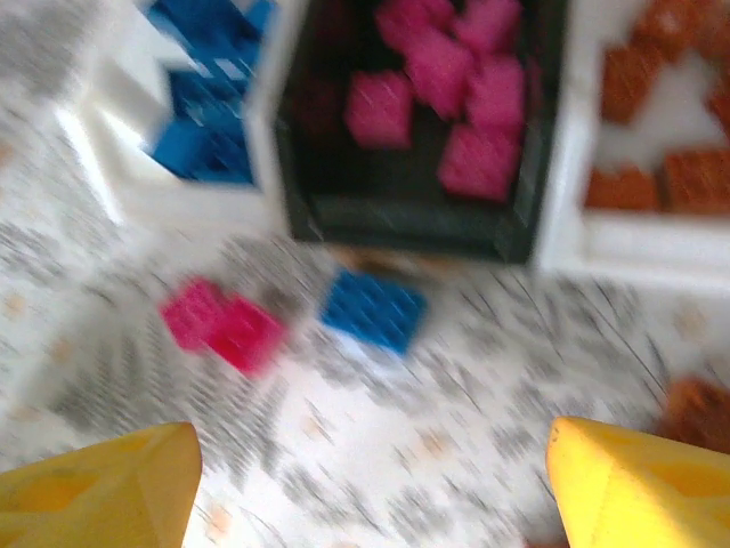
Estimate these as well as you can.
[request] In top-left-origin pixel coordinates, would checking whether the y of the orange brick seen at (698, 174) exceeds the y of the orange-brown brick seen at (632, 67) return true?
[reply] yes
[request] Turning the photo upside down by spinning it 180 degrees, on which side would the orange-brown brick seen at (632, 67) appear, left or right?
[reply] left
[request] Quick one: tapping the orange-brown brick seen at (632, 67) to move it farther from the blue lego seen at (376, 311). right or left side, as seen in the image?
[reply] left
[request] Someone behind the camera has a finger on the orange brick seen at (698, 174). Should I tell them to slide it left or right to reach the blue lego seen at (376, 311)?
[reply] left
